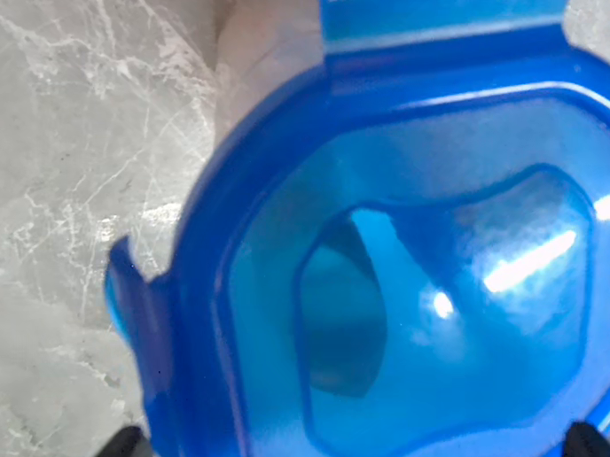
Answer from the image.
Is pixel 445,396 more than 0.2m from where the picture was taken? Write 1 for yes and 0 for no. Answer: 0
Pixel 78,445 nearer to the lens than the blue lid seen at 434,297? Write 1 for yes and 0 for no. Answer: 0
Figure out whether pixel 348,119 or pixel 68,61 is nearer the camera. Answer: Pixel 348,119
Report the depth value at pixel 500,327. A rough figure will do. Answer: 0.09m
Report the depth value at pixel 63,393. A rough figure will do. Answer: 0.27m
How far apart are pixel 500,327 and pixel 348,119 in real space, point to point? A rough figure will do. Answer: 0.04m
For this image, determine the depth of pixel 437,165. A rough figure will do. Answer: 0.08m
